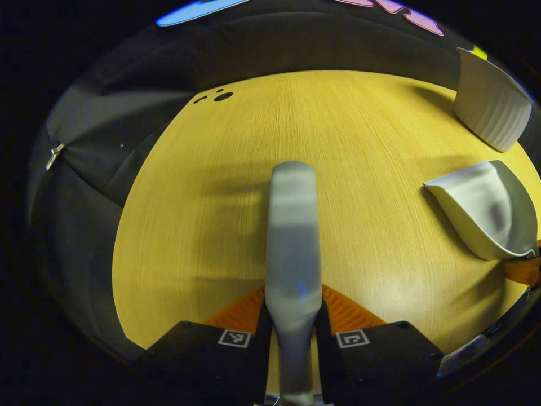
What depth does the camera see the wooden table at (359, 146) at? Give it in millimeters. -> 202
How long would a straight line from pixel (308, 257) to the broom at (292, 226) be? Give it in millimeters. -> 26
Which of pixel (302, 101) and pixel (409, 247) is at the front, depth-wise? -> pixel (409, 247)
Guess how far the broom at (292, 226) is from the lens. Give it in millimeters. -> 121
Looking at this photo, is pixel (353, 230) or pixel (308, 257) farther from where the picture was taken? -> pixel (353, 230)
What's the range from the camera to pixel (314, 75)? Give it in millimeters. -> 345
